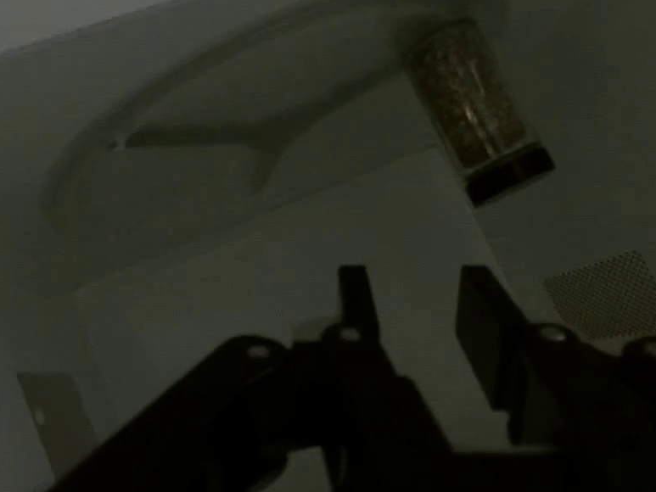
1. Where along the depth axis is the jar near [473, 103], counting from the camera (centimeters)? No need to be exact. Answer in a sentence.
The distance between the lens and the jar near [473, 103] is 31 centimetres.
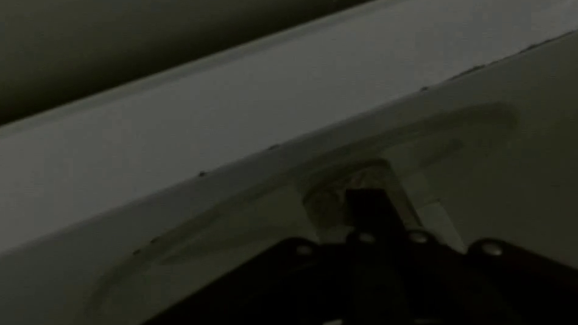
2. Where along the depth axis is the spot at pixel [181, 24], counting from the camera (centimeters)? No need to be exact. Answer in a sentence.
The distance between the lens and the spot at pixel [181, 24] is 16 centimetres.
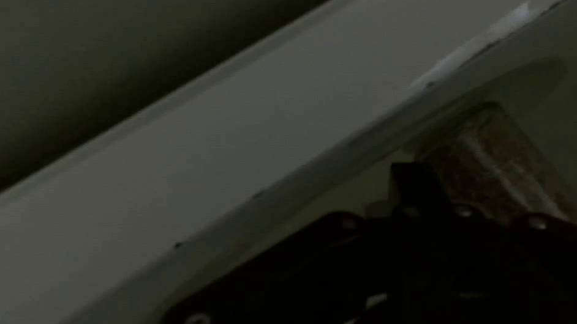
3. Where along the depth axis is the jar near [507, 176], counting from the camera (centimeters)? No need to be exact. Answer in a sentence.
The distance between the lens and the jar near [507, 176] is 16 centimetres.
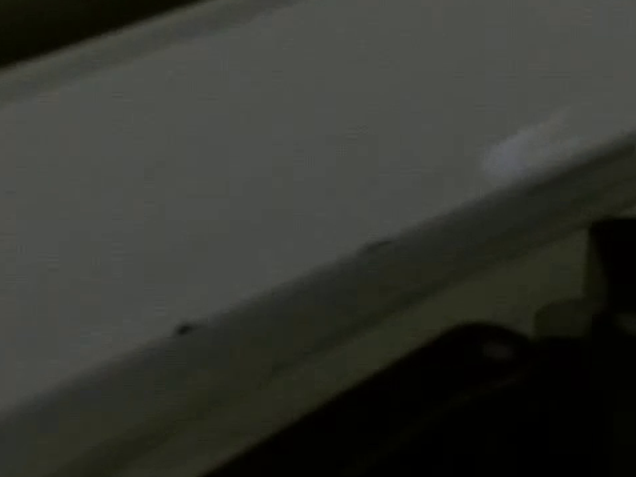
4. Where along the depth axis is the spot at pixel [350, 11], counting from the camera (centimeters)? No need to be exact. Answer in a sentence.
The distance between the lens and the spot at pixel [350, 11] is 12 centimetres.
